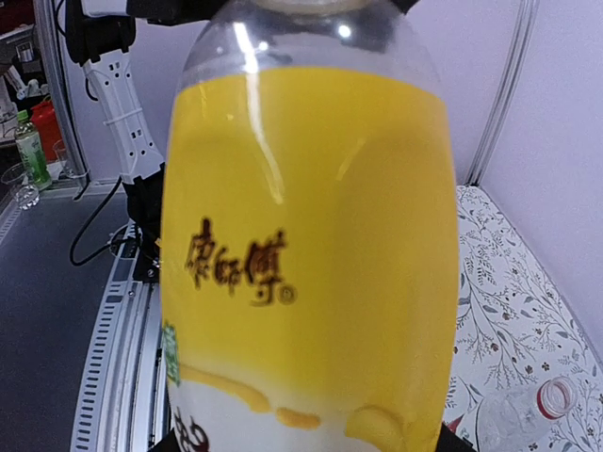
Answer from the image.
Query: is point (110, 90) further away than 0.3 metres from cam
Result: Yep
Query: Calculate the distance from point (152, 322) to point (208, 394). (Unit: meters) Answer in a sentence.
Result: They're about 0.438 metres apart.
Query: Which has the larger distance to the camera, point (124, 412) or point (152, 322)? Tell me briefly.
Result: point (152, 322)
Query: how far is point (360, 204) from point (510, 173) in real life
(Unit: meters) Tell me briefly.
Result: ~0.819 metres
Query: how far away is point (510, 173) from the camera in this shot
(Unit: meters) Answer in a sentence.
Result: I'd say 0.680 metres.
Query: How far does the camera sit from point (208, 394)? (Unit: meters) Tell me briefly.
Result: Somewhere near 0.049 metres.
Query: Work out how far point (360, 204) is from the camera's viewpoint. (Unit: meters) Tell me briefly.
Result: 0.049 metres or so.
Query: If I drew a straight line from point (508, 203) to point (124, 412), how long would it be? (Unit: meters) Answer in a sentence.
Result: My estimate is 0.878 metres.
